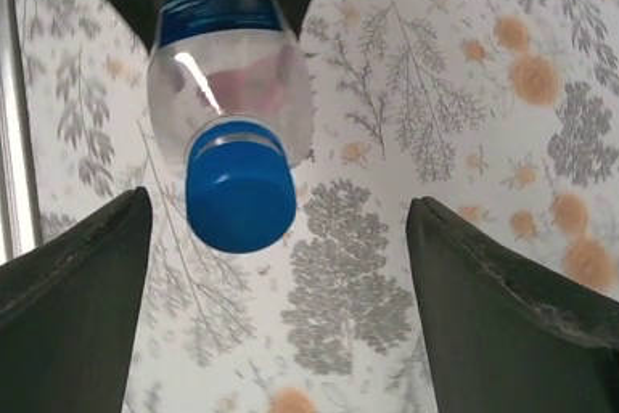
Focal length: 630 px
[INFO] the blue cap at (240, 192) measured width: 1.1 inches
